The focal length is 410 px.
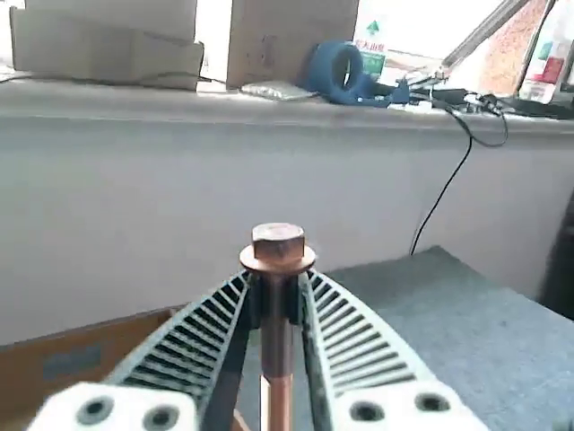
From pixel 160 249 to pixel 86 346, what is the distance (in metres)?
0.16

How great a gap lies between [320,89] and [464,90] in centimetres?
33.4

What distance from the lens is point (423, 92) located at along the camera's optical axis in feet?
2.29

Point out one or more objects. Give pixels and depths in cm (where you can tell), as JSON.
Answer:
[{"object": "black cable", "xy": [448, 179]}, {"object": "bolt", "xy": [277, 251], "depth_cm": 10.6}]

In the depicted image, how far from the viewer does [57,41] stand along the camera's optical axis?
385 millimetres

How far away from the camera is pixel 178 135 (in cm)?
46.6

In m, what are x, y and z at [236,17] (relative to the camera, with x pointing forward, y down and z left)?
(0.501, -0.238, 0.054)

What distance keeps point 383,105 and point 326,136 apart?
0.10 meters

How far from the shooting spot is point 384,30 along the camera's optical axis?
104.8 cm

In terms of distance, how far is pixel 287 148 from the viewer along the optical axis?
0.55 metres

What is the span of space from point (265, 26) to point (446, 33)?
2.749ft

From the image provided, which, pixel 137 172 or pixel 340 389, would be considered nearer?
pixel 340 389

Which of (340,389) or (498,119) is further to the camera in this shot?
(498,119)

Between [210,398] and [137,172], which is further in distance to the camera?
[137,172]

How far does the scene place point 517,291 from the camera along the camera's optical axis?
107.6 centimetres

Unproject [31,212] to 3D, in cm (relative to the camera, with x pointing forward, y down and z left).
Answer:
(40.5, 0.1, 24.7)

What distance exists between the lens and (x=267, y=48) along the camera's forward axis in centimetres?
53.5

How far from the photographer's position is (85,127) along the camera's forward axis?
410 mm
